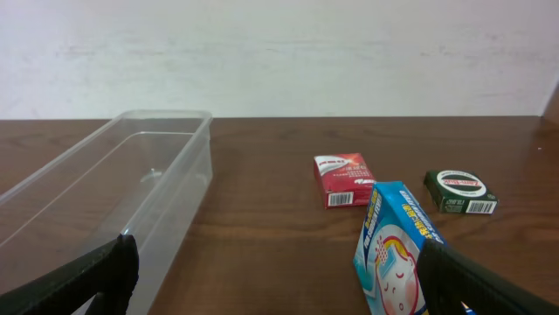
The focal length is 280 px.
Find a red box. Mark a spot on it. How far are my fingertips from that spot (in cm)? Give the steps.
Where the fingertips would meet: at (276, 260), depth ≈ 9.5 cm
Red box: at (343, 180), depth ≈ 35.5 cm
Forward = object depth − fingertip depth = 35.5 − 9.5 = 26.0 cm
Right of the fingertips ≈ 8.4 cm
Down from the fingertips ≈ -0.4 cm
Total distance = √(forward² + right² + down²) = √(26.0² + 8.4² + (-0.4)²) = 27.3 cm
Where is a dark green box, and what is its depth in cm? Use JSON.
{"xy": [461, 192], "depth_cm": 34.3}
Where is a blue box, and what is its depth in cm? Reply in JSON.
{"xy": [397, 254], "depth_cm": 20.0}
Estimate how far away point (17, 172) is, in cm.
44.3
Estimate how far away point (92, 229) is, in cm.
32.7
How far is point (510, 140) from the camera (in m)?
0.504
